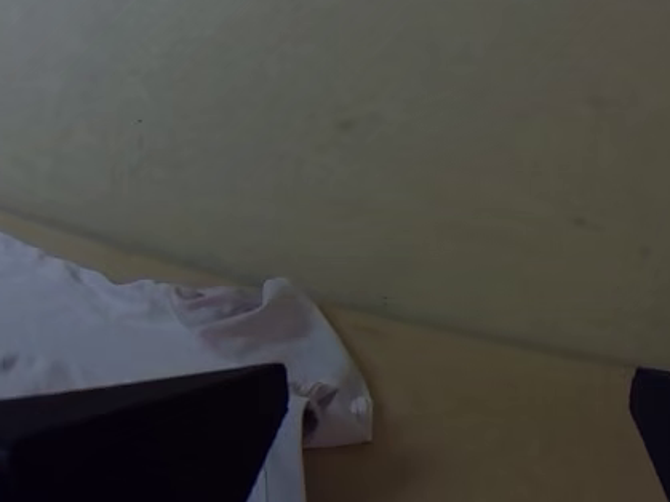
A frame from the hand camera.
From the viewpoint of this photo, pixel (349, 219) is 22.6 inches away.
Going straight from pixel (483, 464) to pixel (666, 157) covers 14.6 inches.
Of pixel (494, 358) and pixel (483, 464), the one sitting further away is pixel (494, 358).
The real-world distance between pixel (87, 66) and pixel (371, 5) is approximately 14.3 inches.
